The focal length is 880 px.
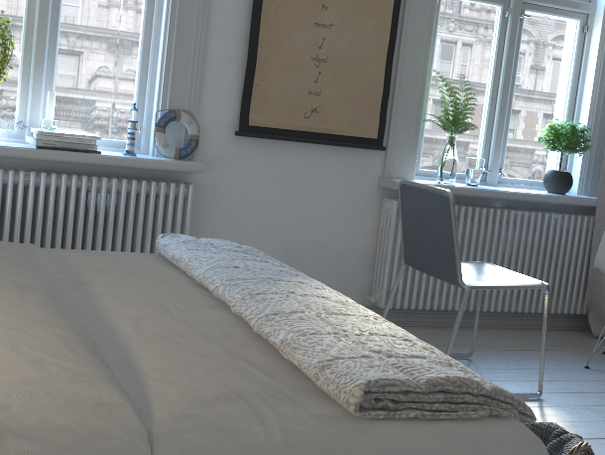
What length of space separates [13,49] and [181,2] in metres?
0.77

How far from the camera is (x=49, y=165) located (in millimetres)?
3832

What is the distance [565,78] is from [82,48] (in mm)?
2661

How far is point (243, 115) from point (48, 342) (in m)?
2.73

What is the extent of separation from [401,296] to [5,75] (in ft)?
7.07

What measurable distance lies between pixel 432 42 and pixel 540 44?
686 mm

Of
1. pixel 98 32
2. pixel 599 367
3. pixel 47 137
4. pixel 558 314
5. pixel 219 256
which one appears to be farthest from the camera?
pixel 558 314

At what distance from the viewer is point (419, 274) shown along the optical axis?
446cm

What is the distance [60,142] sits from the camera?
3682mm

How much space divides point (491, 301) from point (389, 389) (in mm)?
3318

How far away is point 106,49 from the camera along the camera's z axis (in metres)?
3.97

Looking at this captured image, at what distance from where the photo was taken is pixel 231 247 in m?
2.63

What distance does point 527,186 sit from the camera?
193 inches

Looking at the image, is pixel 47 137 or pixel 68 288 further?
pixel 47 137

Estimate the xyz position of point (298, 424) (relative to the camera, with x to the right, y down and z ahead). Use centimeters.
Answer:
(-1, 31, 139)

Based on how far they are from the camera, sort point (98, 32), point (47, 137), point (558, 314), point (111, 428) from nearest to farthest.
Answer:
point (111, 428), point (47, 137), point (98, 32), point (558, 314)

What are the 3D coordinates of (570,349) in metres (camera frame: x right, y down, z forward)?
(1.36, 0.61, 4.50)

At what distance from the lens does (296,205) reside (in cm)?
430

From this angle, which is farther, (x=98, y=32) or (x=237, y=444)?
(x=98, y=32)

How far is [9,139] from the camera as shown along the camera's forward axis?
3.83 m

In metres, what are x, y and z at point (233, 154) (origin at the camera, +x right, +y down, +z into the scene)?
(-0.33, -0.34, 4.14)

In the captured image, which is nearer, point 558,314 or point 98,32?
point 98,32

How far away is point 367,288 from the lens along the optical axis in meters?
4.53
